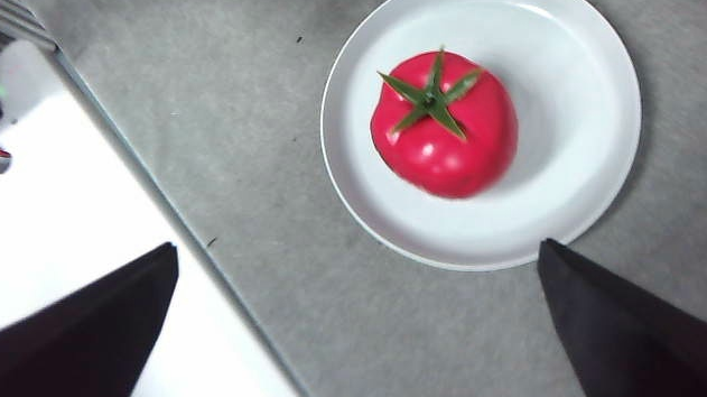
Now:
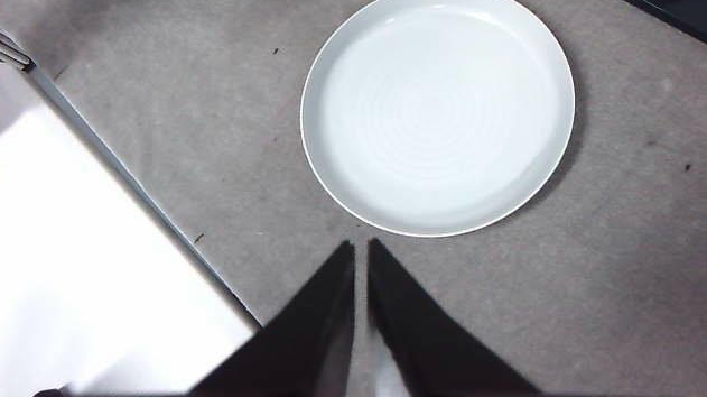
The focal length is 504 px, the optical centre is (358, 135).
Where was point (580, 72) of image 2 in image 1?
[648, 80]
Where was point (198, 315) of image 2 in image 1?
[209, 325]
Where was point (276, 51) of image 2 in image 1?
[299, 39]
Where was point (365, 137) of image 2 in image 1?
hidden
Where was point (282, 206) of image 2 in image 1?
[299, 215]
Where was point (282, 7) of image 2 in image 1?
out of view
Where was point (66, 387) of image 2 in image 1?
hidden
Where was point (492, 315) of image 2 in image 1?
[525, 359]
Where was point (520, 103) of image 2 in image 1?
[572, 114]
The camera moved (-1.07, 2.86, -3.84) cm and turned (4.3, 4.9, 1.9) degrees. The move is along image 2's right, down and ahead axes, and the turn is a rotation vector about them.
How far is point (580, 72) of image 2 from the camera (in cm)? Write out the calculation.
Same point in image 1: (648, 80)
Lens distortion: small
With the camera's turn undone = (648, 80) rotated by (-4.3, -4.9, -1.9) degrees = (590, 111)
Parallax in y = 111 - 72 = 39 px
Pixels from centre = 111 - 135 = -24 px
Depth = (focal length * move down - pixels from centre * move ahead) / parallax = (504 * 2.86 - (-24) * (-3.84)) / 39 = (1441.44 - 92.16) / 39 = 1349.28 / 39 = 34.6 cm
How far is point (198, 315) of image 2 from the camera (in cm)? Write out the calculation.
Same point in image 1: (209, 325)
Lens distortion: small
With the camera's turn undone = (209, 325) rotated by (-4.3, -4.9, -1.9) degrees = (162, 382)
Parallax in y = 382 - 315 = 67 px
Pixels from centre = 382 - 135 = 247 px
Depth = (focal length * move down - pixels from centre * move ahead) / parallax = (504 * 2.86 - 247 * (-3.84)) / 67 = (1441.44 - (-948.48)) / 67 = 2389.92 / 67 = 35.7 cm
